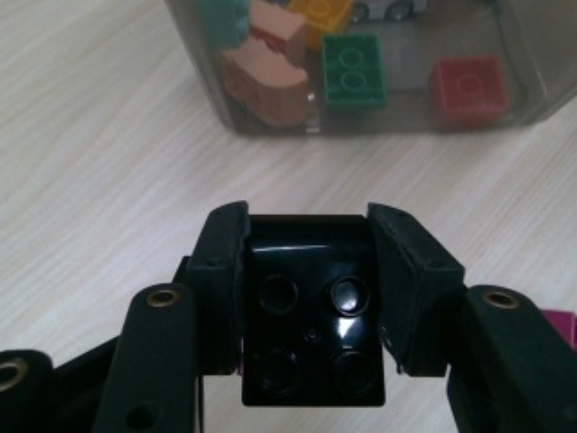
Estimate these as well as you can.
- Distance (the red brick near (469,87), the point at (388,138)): 0.05 metres.
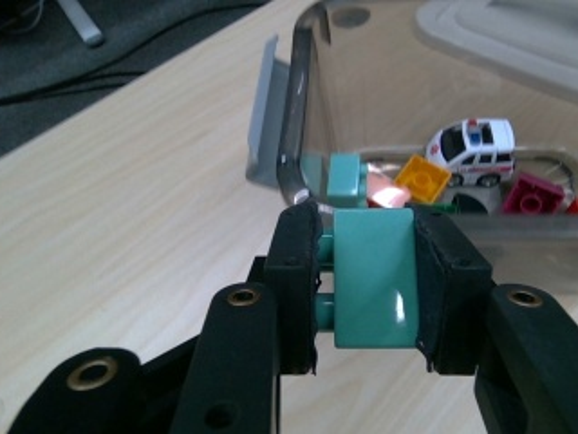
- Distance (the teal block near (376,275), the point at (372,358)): 0.18 metres.
